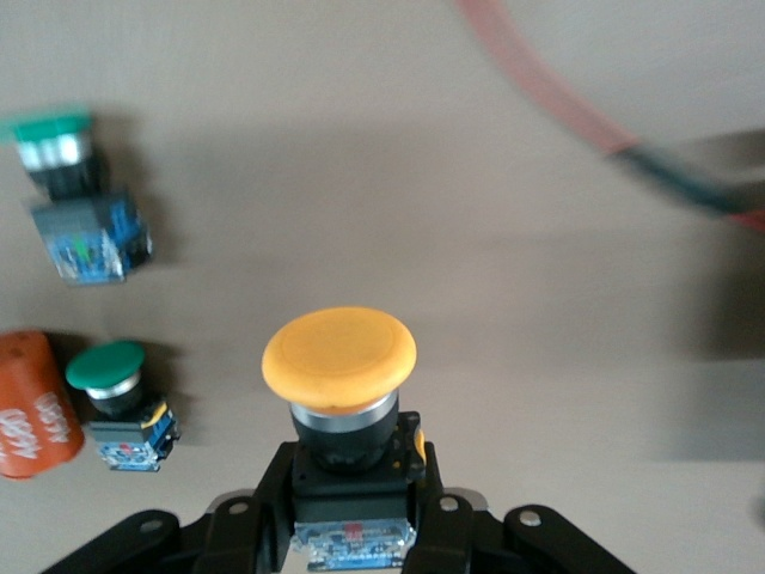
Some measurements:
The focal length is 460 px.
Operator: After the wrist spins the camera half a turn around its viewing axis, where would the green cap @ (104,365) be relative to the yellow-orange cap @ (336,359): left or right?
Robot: right
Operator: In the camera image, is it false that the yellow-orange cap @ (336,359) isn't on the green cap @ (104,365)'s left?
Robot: no
